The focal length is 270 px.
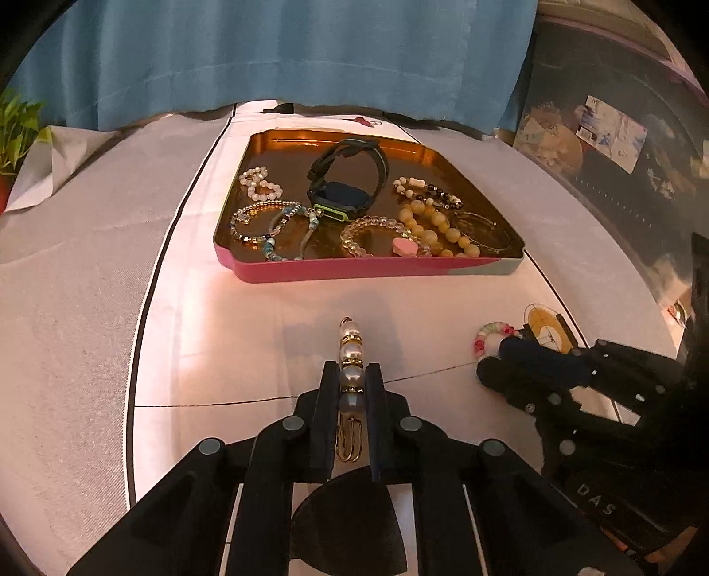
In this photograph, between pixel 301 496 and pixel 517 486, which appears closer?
pixel 517 486

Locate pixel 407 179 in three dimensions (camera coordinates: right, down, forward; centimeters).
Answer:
(6.0, -13.0, 26.9)

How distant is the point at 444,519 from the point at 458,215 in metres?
0.253

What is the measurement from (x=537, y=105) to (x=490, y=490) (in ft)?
2.533

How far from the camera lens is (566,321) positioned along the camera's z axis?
0.592 ft

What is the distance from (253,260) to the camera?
167mm

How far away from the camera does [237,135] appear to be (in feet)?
1.078

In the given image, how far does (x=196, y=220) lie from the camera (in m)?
0.192

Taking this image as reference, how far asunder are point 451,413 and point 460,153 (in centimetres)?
44.6

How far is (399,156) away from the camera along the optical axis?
337 millimetres

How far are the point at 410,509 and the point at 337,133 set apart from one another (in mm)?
394

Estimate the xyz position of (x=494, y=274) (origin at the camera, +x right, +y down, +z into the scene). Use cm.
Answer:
(11.5, -2.1, 19.8)

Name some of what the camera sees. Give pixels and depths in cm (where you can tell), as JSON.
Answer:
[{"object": "pink-rimmed tray", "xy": [355, 268], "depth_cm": 16.6}, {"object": "pearl pin brooch", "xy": [351, 350], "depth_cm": 12.6}, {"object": "watch", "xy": [341, 195], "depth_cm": 20.9}, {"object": "bracelet", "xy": [490, 330]}, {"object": "blue curtain", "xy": [275, 53]}]

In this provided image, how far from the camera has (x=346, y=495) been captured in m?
0.094

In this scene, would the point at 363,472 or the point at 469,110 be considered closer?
the point at 363,472

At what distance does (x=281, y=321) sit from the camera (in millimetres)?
145

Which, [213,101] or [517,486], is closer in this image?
[517,486]

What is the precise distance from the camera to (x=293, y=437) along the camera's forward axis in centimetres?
7.3
